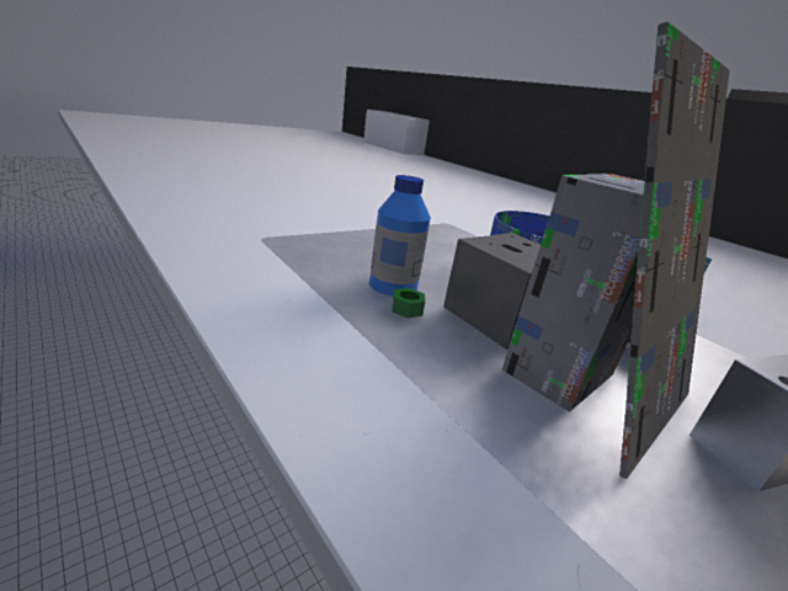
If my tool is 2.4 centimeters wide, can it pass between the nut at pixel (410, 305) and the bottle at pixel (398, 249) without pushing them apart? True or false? False
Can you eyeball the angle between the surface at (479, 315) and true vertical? Around 0 deg
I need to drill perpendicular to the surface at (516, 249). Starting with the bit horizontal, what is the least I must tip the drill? Around 87 deg
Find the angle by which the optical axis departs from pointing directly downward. Around 64 deg
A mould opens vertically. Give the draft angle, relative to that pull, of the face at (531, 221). Around 0 deg
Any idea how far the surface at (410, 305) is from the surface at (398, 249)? Around 6.4 centimeters
